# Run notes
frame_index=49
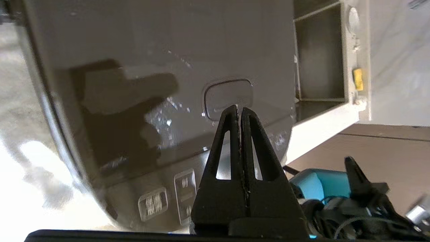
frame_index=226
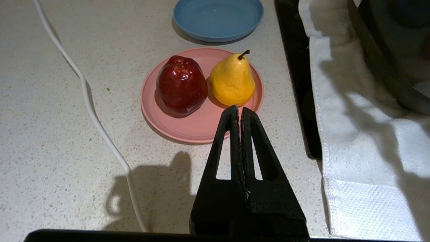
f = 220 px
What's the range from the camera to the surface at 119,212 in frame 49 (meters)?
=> 0.166
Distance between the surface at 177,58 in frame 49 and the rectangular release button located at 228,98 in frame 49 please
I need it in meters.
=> 0.061
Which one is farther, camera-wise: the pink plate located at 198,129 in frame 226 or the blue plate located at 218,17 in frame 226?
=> blue plate
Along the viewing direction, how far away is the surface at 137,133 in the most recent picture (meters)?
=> 0.347
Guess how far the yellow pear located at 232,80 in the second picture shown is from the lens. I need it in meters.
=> 0.315
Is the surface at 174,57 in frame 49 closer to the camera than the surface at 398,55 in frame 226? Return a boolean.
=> True
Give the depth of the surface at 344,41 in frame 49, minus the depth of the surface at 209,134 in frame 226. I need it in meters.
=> 0.410
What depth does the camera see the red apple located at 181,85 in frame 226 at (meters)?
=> 0.299
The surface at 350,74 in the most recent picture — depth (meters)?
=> 0.392
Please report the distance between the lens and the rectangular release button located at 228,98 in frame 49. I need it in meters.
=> 0.210
